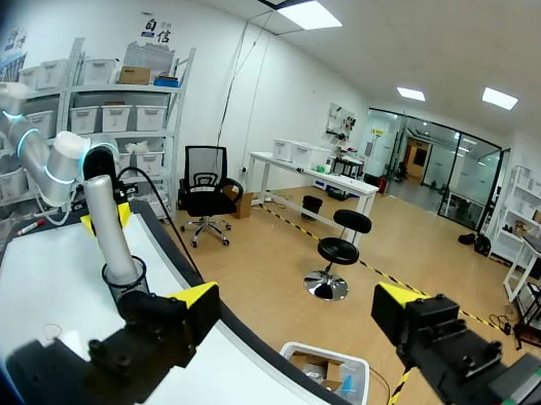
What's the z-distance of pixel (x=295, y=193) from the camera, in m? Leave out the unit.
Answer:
3.962
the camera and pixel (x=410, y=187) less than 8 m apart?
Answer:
yes
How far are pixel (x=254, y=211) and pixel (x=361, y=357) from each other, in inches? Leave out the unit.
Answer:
88.8
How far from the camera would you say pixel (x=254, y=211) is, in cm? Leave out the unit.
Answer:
294.1
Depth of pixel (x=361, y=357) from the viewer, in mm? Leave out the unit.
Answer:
974
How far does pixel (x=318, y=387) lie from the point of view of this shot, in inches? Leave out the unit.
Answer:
9.5
